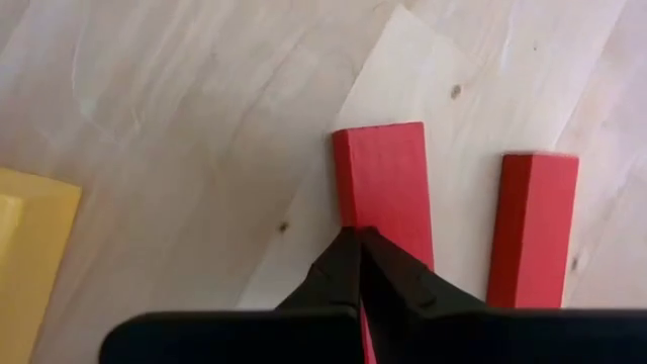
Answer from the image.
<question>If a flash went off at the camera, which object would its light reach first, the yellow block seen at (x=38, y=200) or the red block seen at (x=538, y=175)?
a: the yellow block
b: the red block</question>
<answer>a</answer>
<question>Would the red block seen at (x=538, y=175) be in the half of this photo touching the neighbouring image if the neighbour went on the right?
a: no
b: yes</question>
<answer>b</answer>
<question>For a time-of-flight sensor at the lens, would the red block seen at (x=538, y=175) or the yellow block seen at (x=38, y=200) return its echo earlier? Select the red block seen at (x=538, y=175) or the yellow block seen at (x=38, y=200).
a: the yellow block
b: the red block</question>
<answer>a</answer>
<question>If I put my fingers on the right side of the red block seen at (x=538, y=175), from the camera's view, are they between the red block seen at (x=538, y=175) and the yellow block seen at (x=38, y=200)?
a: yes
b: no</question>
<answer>b</answer>
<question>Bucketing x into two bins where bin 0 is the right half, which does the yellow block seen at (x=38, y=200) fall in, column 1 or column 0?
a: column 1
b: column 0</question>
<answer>a</answer>
